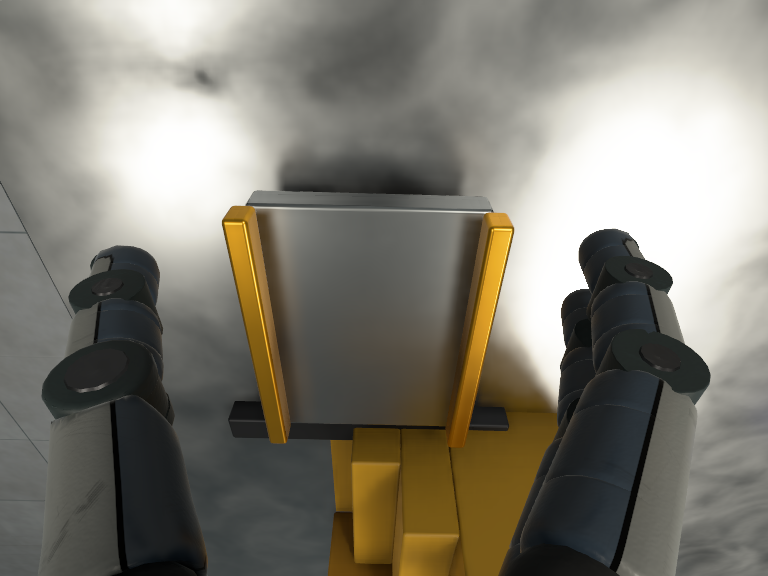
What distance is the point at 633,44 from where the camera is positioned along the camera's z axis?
16.0cm

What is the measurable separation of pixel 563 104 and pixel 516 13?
0.039 meters

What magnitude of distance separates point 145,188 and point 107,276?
0.113 m

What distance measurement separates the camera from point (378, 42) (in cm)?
16.0

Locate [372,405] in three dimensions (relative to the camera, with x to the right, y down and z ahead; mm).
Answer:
(-6, 66, 241)

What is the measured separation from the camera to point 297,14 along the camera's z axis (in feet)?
0.509

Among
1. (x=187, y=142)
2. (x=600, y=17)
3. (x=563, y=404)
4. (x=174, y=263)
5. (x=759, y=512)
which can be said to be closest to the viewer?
(x=563, y=404)

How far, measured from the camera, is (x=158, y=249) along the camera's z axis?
8.44 inches

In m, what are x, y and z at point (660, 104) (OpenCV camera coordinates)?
(0.111, -0.074, 0.172)

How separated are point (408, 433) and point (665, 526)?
9.17 inches

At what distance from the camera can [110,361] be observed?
77mm

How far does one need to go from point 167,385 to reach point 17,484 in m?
2.496

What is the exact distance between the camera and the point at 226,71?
0.166 metres

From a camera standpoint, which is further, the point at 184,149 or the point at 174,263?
the point at 174,263

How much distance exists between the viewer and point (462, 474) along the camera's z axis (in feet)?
0.821

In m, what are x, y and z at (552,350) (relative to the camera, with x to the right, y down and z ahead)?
(0.100, 0.037, 0.253)

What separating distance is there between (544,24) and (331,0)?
7.8 centimetres

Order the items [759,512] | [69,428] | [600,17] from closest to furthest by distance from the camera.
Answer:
[69,428], [600,17], [759,512]

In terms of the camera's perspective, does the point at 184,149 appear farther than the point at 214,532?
No

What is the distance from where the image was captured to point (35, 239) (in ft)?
0.694

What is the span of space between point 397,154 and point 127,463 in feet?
0.508

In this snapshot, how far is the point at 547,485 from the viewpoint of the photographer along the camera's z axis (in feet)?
0.185

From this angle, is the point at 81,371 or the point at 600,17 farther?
the point at 600,17
